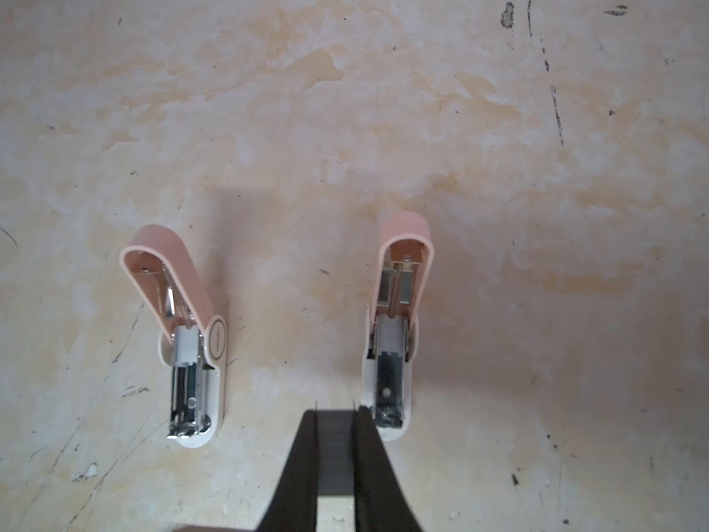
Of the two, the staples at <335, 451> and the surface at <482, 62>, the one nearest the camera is the staples at <335, 451>.
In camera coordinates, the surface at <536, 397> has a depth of 17.5 centimetres.
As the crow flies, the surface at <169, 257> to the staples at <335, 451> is 10.2 centimetres.
